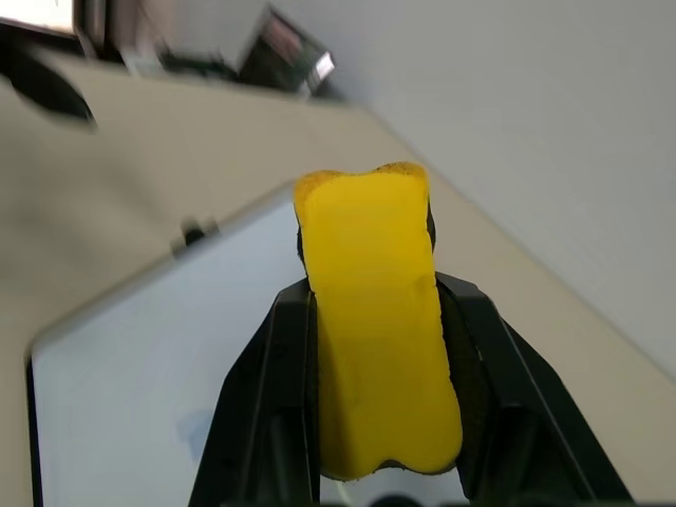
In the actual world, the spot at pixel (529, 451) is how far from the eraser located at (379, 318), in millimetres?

32

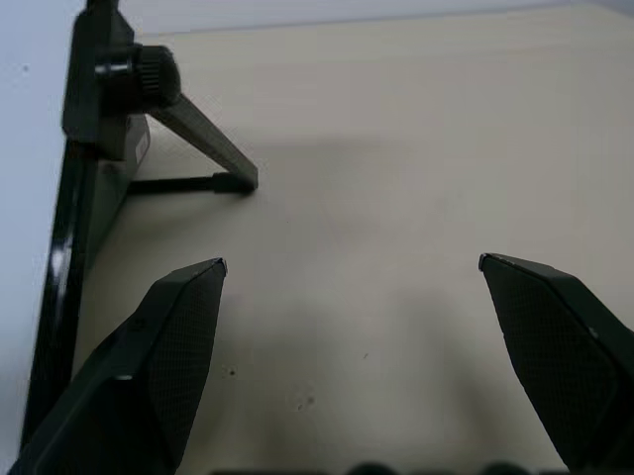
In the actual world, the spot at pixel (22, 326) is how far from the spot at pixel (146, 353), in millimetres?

52

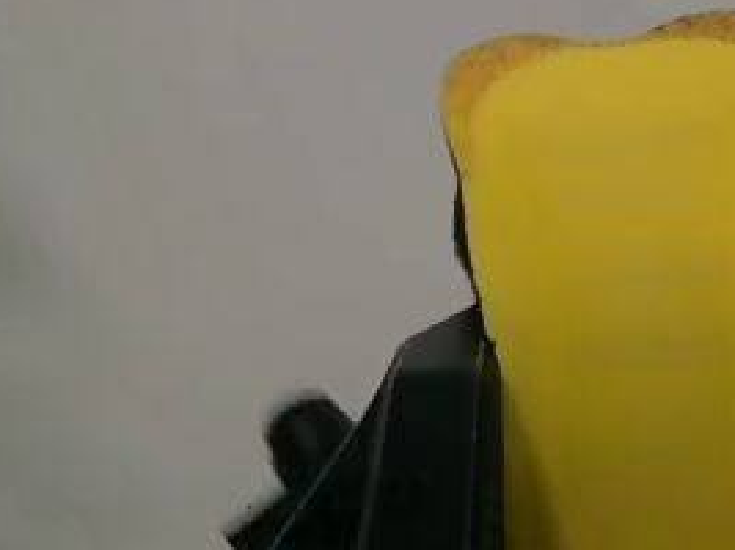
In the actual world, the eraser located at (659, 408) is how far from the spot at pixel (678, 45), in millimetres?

32

